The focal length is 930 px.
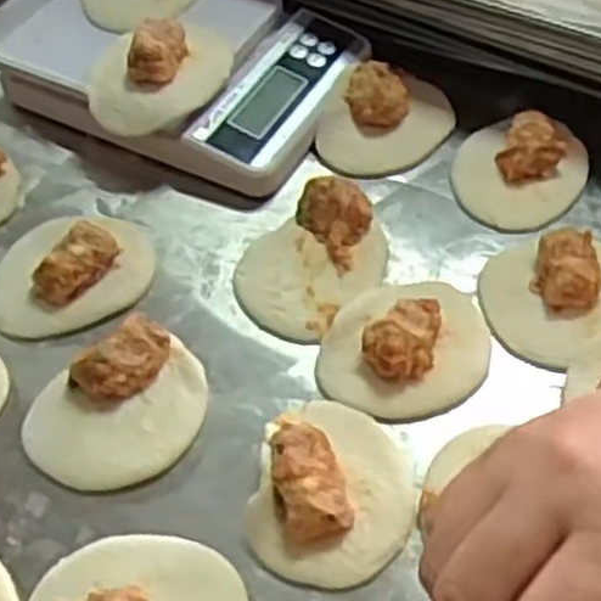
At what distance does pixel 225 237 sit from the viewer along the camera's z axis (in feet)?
1.92

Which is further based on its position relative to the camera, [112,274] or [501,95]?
[501,95]

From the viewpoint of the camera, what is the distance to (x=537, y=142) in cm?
57.4

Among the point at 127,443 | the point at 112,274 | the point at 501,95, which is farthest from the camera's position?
the point at 501,95

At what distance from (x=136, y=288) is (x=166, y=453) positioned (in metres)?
0.11

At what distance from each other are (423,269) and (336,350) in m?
0.08

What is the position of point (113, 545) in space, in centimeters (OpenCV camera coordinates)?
(-8.5, 11.3, 46.6)

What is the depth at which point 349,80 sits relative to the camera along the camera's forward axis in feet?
2.05

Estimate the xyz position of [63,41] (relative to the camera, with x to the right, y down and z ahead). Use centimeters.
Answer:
(-16.3, -18.1, 66.0)

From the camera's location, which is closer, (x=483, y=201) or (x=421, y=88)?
(x=483, y=201)

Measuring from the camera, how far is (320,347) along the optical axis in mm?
524

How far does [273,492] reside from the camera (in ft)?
1.50

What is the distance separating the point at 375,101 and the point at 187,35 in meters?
0.13

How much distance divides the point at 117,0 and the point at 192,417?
1.087 feet

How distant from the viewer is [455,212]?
0.59 metres

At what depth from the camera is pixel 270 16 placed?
656 mm

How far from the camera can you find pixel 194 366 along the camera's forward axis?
52.6cm

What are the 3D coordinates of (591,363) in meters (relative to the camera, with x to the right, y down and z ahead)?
(0.159, 0.034, 0.498)

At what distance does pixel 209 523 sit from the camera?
478 millimetres

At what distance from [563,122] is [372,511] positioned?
30.8 centimetres

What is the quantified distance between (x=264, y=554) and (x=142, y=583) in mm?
56

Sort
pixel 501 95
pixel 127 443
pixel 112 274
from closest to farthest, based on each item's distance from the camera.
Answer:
1. pixel 127 443
2. pixel 112 274
3. pixel 501 95

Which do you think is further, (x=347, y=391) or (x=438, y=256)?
(x=438, y=256)
